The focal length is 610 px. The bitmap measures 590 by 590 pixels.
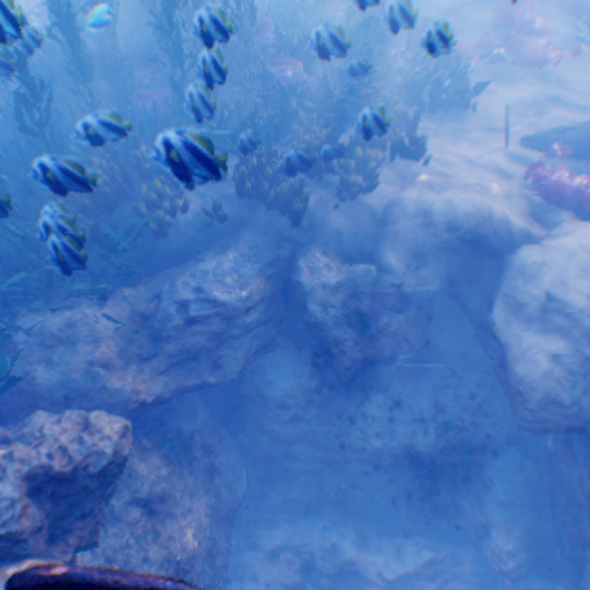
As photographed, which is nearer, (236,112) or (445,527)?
(445,527)

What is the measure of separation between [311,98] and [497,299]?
22.3ft

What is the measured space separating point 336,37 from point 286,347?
5421 millimetres

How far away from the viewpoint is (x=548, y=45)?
1860cm

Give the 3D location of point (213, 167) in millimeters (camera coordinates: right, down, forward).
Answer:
(-869, -1314, 6347)

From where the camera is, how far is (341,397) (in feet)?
39.3

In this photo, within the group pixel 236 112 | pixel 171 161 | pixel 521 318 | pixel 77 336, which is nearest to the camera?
pixel 171 161

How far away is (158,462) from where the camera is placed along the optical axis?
9.63m

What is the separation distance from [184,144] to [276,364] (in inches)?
236

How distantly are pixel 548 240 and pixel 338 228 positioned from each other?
3.60 m

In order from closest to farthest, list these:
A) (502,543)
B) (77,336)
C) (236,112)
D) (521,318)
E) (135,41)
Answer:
(77,336), (521,318), (502,543), (236,112), (135,41)

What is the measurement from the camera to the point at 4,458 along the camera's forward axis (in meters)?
6.22

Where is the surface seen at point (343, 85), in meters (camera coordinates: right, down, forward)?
(1.07, -4.89, 14.60)

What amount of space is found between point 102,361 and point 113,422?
94.7 inches

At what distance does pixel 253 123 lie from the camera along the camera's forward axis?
40.8 ft

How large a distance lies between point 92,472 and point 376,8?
1681cm

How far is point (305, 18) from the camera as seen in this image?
18.6 metres

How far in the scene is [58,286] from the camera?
9646 millimetres

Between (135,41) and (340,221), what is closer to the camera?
(340,221)

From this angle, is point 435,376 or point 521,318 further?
point 435,376

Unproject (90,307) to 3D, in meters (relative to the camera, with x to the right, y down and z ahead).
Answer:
(-3.39, 0.21, 9.87)

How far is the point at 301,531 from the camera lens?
41.7 ft

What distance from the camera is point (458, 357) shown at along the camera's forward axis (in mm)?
12021
